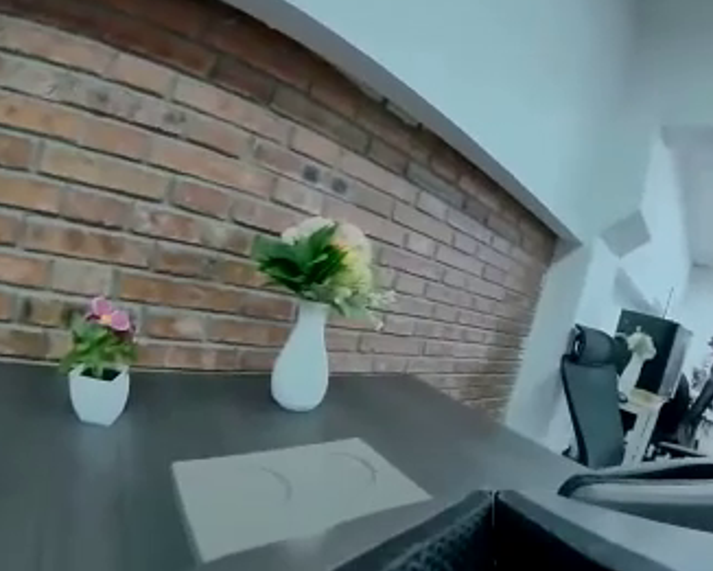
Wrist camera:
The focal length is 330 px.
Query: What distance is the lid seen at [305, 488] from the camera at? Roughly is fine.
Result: 32 cm
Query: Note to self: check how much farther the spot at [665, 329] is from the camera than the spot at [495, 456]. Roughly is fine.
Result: 72 cm
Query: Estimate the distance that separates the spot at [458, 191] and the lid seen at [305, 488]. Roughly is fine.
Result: 88 cm
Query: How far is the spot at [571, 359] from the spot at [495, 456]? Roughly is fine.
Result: 77 cm
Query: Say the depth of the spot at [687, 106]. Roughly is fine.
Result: 94 cm
